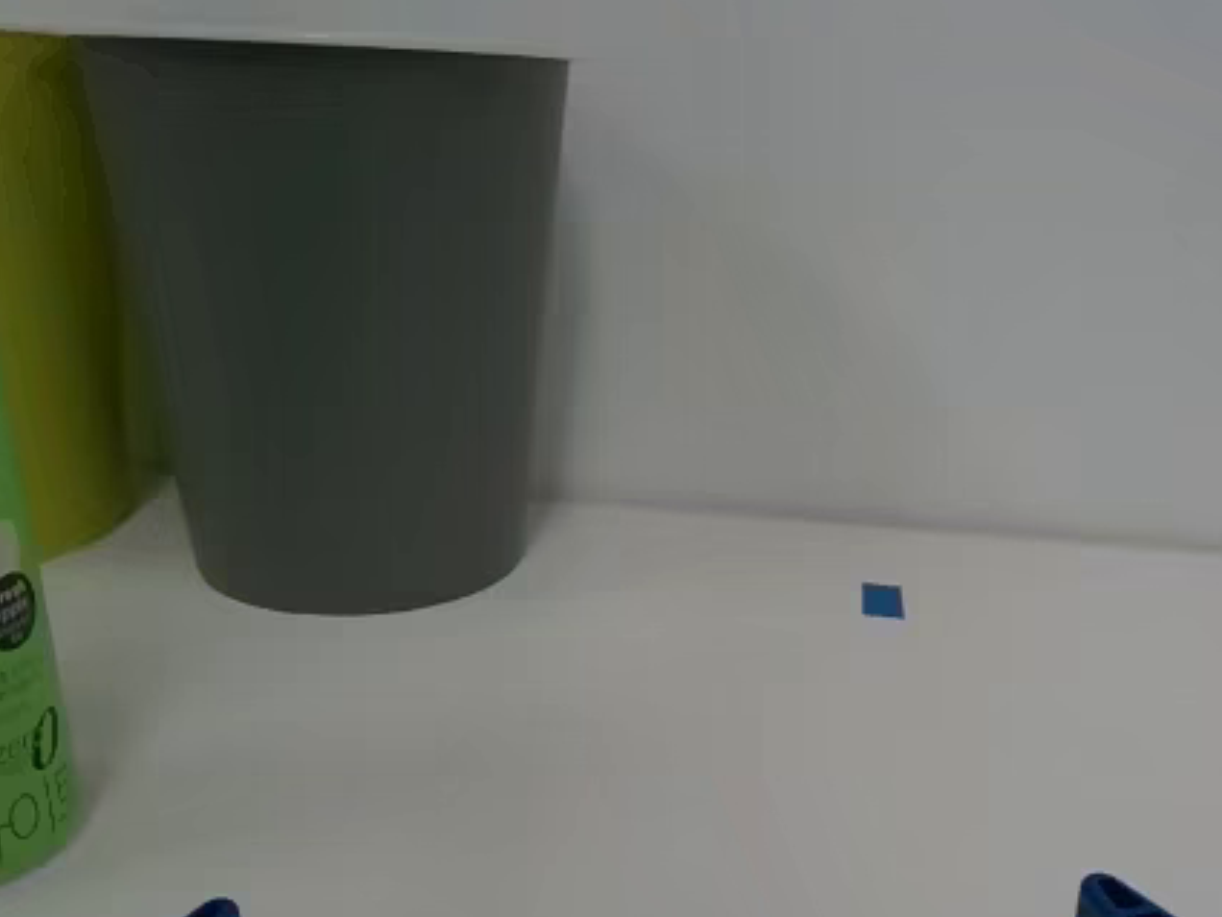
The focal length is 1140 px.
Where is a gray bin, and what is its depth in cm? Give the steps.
Position in the image: (335, 318)
Opposite edges: (295, 614), (321, 43)
Apparent size = sqrt((321 - 295)**2 + (614 - 43)**2) = 572 px
True size ~ 23.0 cm
Depth = focal length * true size / apparent size = 1140 * 23.0 / 572 = 45.8 cm
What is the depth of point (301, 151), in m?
0.399
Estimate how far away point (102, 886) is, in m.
0.325
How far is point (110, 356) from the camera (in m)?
0.551
